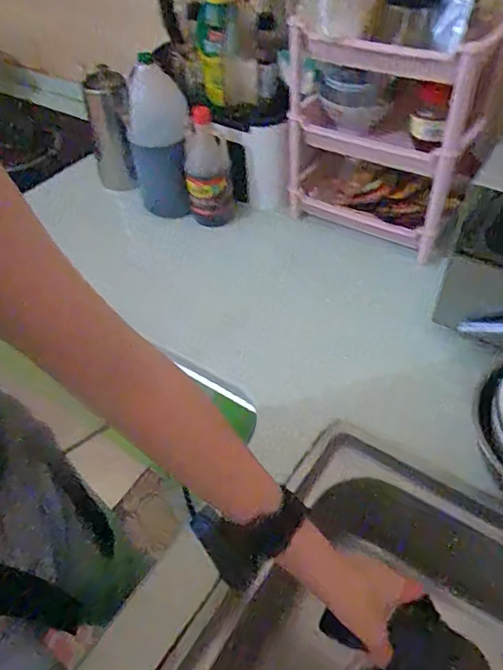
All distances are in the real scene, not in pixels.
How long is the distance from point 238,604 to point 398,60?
75.7 centimetres

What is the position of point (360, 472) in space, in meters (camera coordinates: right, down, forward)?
(0.141, 0.178, 0.673)

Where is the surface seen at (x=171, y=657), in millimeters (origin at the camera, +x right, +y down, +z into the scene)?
(-87, 351, 568)

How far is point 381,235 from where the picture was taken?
95.1cm

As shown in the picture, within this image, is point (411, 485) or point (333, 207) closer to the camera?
point (411, 485)

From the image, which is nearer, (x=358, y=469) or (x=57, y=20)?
(x=358, y=469)

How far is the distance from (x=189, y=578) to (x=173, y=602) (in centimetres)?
3.7

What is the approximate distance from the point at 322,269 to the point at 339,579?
2.336ft

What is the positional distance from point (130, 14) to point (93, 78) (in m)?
0.211

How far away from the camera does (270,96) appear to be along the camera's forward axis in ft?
3.212

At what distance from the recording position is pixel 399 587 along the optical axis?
46.7 cm

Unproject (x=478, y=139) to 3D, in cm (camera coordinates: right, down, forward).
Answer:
(35.6, -30.6, 81.6)

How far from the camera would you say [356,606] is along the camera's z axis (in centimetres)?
43.7

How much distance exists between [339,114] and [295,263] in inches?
11.71

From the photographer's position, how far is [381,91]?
0.855 meters

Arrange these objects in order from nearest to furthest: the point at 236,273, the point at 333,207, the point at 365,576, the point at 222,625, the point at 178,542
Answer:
1. the point at 365,576
2. the point at 222,625
3. the point at 178,542
4. the point at 333,207
5. the point at 236,273

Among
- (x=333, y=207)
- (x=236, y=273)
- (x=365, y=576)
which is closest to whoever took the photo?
(x=365, y=576)

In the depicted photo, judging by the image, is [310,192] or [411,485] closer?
[411,485]

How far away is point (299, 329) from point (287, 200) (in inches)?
10.49

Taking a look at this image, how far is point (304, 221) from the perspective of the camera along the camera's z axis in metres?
1.035

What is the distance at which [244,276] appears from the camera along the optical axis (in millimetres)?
1149

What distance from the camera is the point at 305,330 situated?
1095 millimetres

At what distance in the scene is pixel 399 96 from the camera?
0.845 m
